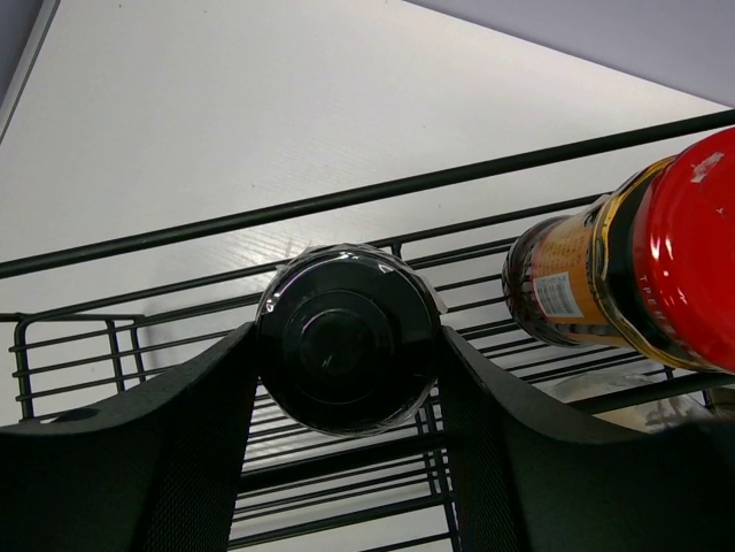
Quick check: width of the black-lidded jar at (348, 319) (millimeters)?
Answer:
57 millimeters
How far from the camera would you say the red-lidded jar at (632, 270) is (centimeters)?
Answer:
Around 11.9 centimeters.
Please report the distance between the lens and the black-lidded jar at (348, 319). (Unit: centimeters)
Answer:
Roughly 13.7 centimeters from the viewpoint.
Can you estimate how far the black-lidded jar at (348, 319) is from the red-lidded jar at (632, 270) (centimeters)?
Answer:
Around 8.0 centimeters.
